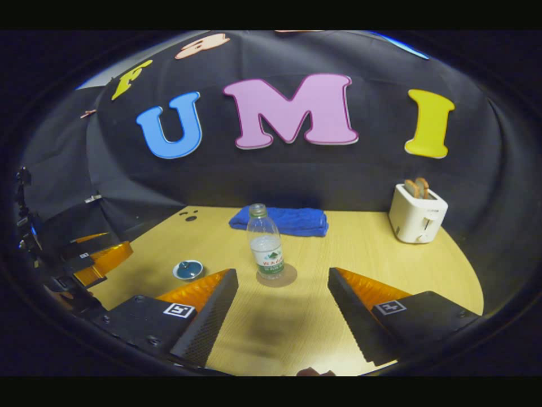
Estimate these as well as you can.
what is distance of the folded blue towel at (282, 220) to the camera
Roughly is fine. Close to 57 cm.
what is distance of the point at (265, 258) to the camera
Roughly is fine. Close to 31 cm.
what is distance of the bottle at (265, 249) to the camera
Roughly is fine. Close to 30 cm.
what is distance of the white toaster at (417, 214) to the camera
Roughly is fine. Close to 30 cm.
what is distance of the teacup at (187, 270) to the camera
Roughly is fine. Close to 36 cm.
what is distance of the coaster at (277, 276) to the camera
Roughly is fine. Close to 34 cm.
